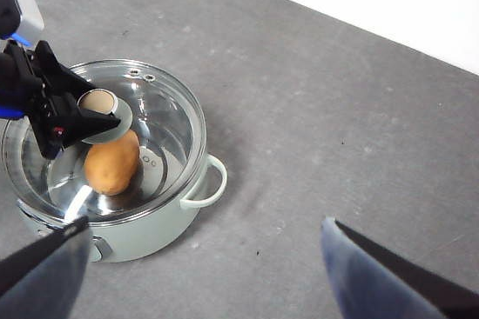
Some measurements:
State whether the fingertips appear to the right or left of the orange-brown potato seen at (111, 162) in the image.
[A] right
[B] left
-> A
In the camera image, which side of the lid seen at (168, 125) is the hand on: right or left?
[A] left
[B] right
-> B
